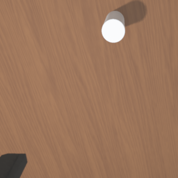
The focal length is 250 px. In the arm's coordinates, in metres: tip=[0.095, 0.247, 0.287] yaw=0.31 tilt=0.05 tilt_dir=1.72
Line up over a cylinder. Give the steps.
Cylinder: pixel (113, 27)
Spot straight below the gripper: (128, 24)
Error right in the picture ≈ -0.019 m
Error up in the picture ≈ 0.010 m
Picture right, in the arm's axes = (cos(yaw), sin(yaw)) = (cos(0.31), sin(0.31)) = (0.952, 0.305)
Picture up, in the arm's axes = (-sin(yaw), cos(yaw)) = (-0.305, 0.952)
Move = error right * picture right + error up * picture up = -0.019 * (0.952, 0.305) + 0.010 * (-0.305, 0.952) = (-0.021, 0.004) m
Target = tip + move = (0.095, 0.247) + (-0.021, 0.004) = (0.074, 0.251) m
Length of the move = sqrt((-0.021)^2 + 0.004^2) = 0.021 m
Lined up before moving (within 0.02 m)? 0.021 >= 0.02, so no
